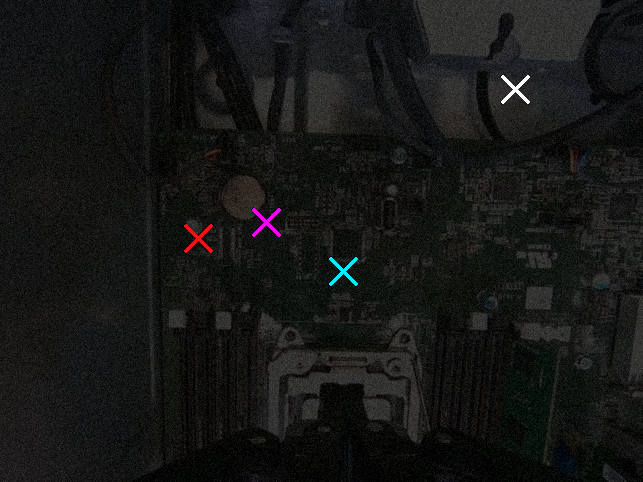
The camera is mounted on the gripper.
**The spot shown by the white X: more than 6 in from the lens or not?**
yes

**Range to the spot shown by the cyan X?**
8 in

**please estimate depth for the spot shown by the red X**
7 in

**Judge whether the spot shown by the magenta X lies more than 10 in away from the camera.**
no

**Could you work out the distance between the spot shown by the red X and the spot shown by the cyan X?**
3 in

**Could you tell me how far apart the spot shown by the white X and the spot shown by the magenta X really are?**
5 in

